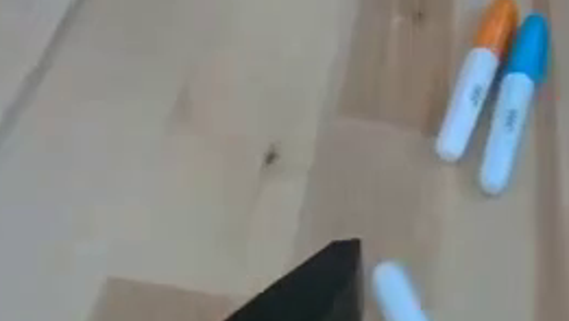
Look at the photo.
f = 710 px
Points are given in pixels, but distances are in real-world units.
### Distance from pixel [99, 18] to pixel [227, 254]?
I'd say 3.9 in.

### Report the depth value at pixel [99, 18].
Roughly 10.0 in from the viewpoint.

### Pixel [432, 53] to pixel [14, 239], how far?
That's roughly 6.0 in.

